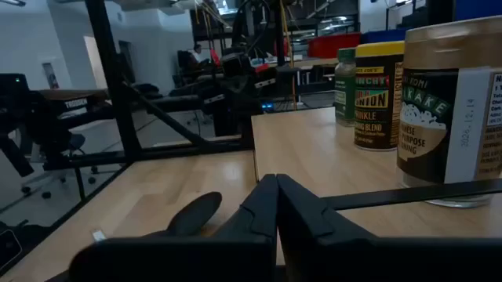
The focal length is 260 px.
> If the photo is rotated 90 degrees clockwise, which ends up farther left: the lid near (384, 48) or the tan-lidded jar near (450, 126)?
The tan-lidded jar.
> Which side of the lid near (384, 48) do I put my fingers on to slide it closer to the gripper, left or right, in the camera view?
Right.
